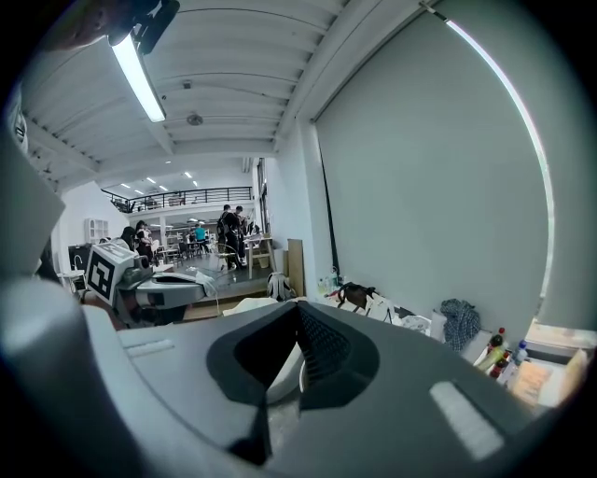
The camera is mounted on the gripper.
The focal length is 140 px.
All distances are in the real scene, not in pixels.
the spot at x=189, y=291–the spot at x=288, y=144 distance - 7.6 feet.
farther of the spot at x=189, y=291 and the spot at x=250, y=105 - The spot at x=250, y=105.
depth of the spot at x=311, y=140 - 5.3 feet.
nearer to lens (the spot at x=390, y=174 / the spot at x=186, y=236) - The spot at x=390, y=174.
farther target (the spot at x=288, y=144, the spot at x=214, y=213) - The spot at x=214, y=213.
